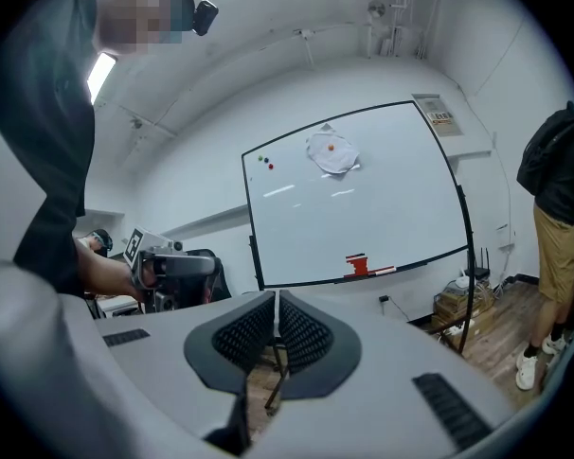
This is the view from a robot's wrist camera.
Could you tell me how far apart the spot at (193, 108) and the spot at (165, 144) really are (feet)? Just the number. 3.0
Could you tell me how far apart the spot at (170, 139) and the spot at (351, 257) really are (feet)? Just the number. 9.6
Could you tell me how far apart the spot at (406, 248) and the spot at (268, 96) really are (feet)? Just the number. 6.4
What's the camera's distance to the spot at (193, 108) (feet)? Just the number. 4.4
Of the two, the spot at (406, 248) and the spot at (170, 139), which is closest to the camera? spot at (406, 248)
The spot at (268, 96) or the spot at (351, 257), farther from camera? spot at (268, 96)
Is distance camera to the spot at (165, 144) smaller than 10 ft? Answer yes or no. yes
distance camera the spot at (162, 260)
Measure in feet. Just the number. 0.5
